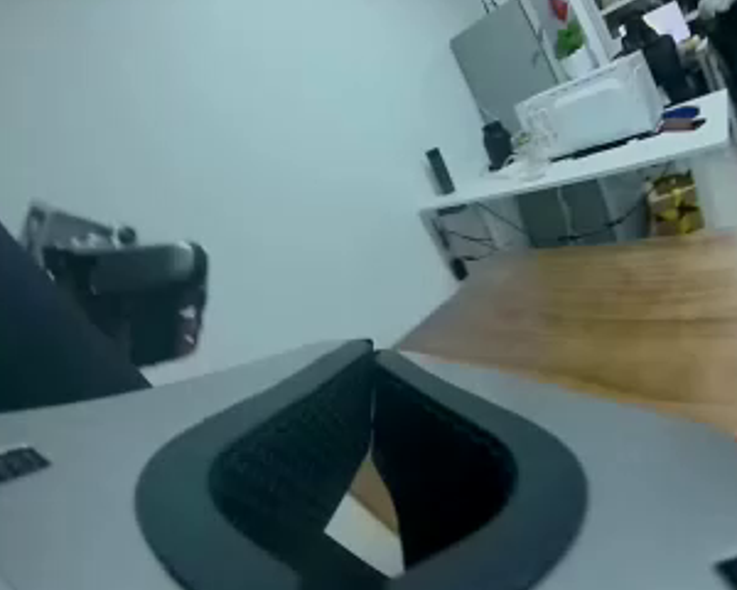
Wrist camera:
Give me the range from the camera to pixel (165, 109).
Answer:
1108mm
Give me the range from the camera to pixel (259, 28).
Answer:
1210mm
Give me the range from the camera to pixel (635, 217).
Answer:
1710mm
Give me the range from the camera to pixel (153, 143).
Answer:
1109mm
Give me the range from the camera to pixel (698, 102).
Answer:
903mm
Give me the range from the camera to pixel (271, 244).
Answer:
1357mm
